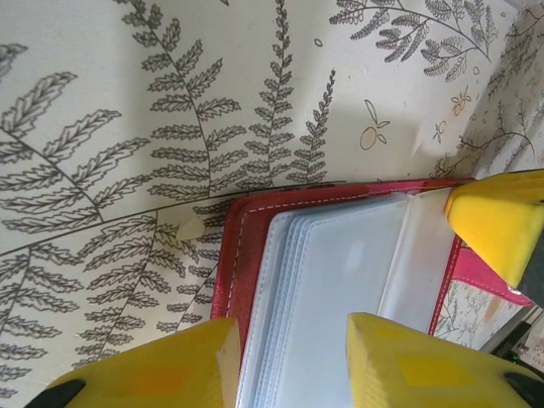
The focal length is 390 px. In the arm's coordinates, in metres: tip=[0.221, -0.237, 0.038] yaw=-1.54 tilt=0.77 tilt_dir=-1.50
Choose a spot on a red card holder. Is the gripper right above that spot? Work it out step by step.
Red card holder: pixel (249, 215)
Going straight down, the gripper lands at: (252, 303)
Offset right in the picture ≈ 0.003 m
Offset up in the picture ≈ 0.025 m
Picture right, in the arm's axes = (cos(yaw), sin(yaw)) = (cos(-1.54), sin(-1.54)) = (0.031, -1.000)
Picture up, in the arm's axes = (-sin(yaw), cos(yaw)) = (1.000, 0.031)
Move = offset right * picture right + offset up * picture up = 0.003 * (0.031, -1.000) + 0.025 * (1.000, 0.031) = (0.025, -0.002) m
Goal = tip + move = (0.221, -0.237) + (0.025, -0.002) = (0.246, -0.239) m
Distance to move = sqrt(0.025^2 + (-0.002)^2) = 0.025 m
Lined up (within 0.02 m)? 0.025 >= 0.02, so no
